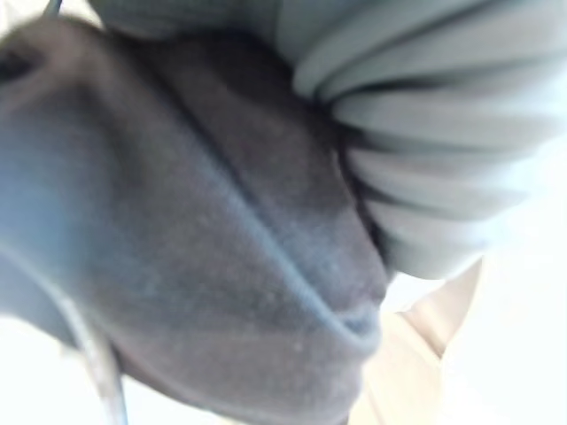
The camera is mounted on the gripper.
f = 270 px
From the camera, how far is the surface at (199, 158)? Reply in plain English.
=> Looks like 6.5 centimeters.
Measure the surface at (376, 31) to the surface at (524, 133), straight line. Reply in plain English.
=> Straight line: 4.8 centimeters.
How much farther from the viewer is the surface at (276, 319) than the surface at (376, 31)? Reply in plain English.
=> My estimate is 2.2 centimeters.
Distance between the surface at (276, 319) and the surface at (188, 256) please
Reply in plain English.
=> Roughly 2.7 centimeters in a straight line.
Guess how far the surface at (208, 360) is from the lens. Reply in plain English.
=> The depth is 7.0 centimeters.
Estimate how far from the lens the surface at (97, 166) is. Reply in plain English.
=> 6.8 centimeters, roughly.
